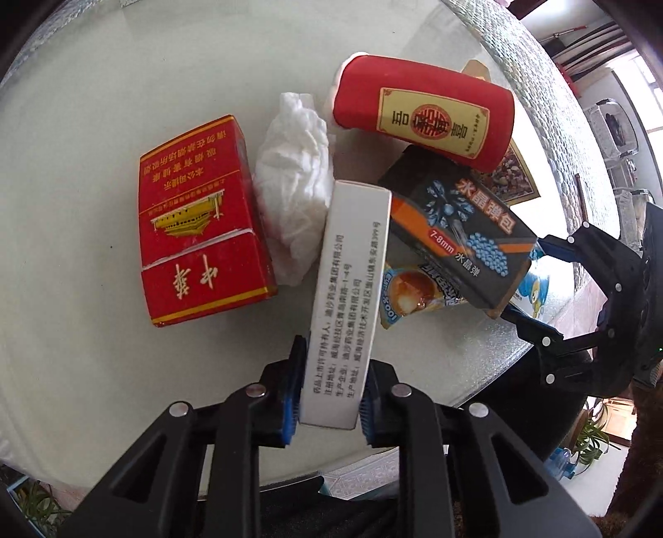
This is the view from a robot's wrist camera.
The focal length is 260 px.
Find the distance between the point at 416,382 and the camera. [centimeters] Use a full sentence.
The camera sees the point at 416,382 at a depth of 16cm.
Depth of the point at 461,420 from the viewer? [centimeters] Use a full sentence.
Seen from the camera, the point at 461,420 lies at a depth of 6cm.
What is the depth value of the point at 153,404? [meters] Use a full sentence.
From the lens, the point at 153,404 is about 0.11m away.
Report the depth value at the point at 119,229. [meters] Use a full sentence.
The camera sees the point at 119,229 at a depth of 0.11m.
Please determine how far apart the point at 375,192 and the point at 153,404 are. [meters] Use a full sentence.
As the crow flies, the point at 375,192 to the point at 153,404 is 0.16m.
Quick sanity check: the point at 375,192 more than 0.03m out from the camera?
Yes
